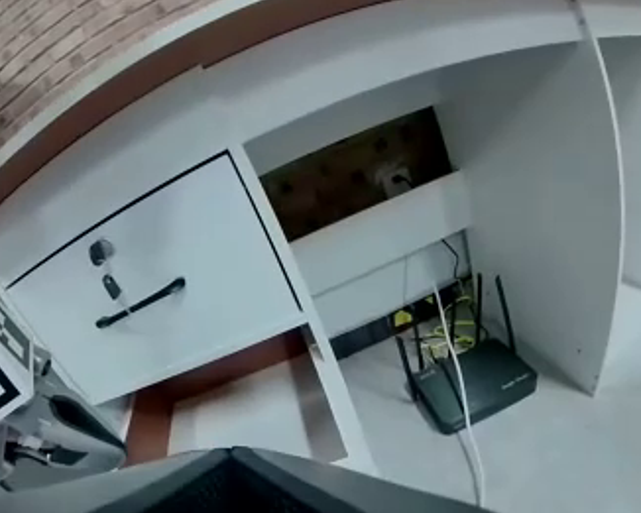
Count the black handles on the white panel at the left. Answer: There is one black handle on the white panel.
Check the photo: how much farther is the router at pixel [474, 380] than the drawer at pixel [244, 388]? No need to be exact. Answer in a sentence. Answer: Measured from the camera, the router at pixel [474, 380] sits behind the drawer at pixel [244, 388] by 0.19 m.
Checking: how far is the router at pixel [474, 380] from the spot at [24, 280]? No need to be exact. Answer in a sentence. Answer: The spot at [24, 280] lies at a distance from the router at pixel [474, 380] of about 0.84 m.
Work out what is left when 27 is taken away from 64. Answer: 37
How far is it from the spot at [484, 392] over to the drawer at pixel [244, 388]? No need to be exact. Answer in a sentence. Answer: The straight-line distance between the spot at [484, 392] and the drawer at pixel [244, 388] is 0.52 m.
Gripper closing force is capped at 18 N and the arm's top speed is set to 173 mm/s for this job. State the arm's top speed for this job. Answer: The arm's top speed is set to 173 mm/s.
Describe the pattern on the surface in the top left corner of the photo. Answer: It has a brick-like pattern of brownish-pink blocks with lighter lines between them.
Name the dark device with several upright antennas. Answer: A router
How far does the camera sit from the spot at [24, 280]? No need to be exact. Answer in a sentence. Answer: From the lens, the spot at [24, 280] is about 0.22 m away.
